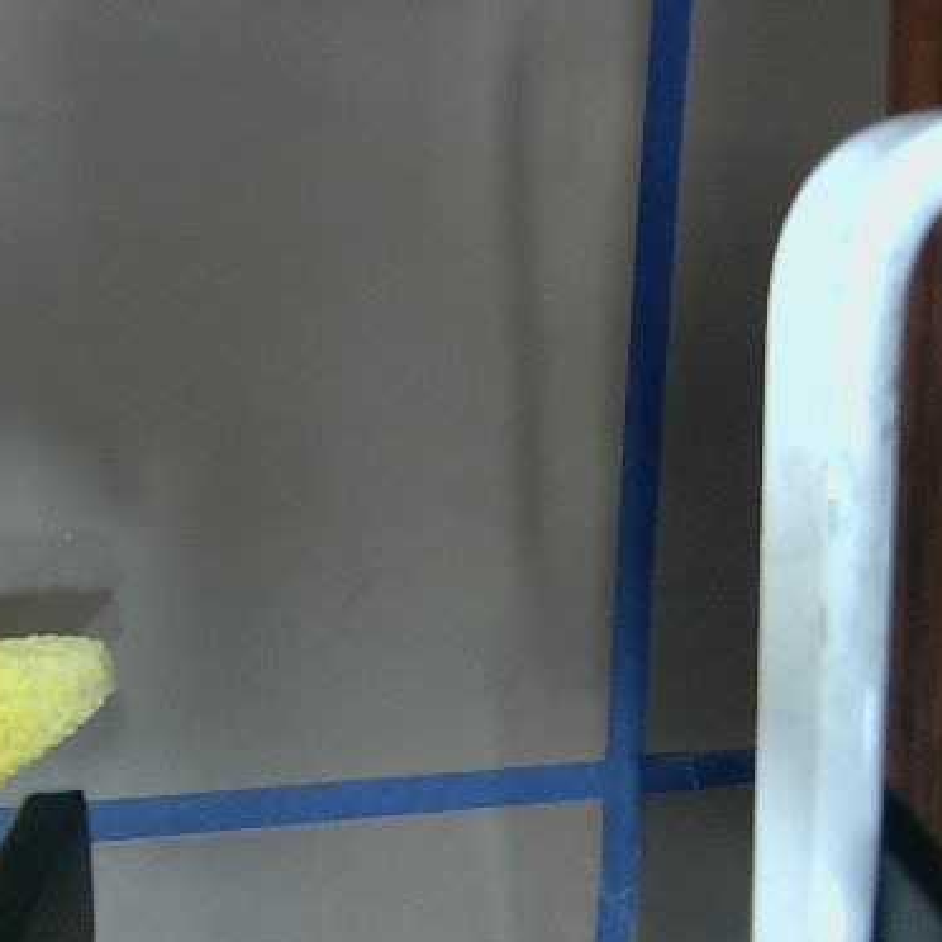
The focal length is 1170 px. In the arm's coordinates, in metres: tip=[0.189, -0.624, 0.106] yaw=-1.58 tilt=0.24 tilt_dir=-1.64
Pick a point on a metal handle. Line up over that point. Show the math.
Metal handle: at (824, 535)
Spot straight below the gripper: (291, 582)
Gap right in the image ≈ 0.035 m
Gap up in the image ≈ 0.043 m
Image right, in the arm's axes = (cos(yaw), sin(yaw)) = (cos(-1.58), sin(-1.58)) = (-0.009, -1.000)
Image up, in the arm's axes = (-sin(yaw), cos(yaw)) = (1.000, -0.009)
Move = gap right · image right + gap up · image up = 0.035 · (-0.009, -1.000) + 0.043 · (1.000, -0.009) = (0.043, -0.035) m
New position = tip + move = (0.189, -0.624) + (0.043, -0.035) = (0.232, -0.659) m
Distance to move = √(0.043² + (-0.035)²) = 0.055 m
Lined up to begin with (within 0.02 m)? 0.055 ≥ 0.02, so no
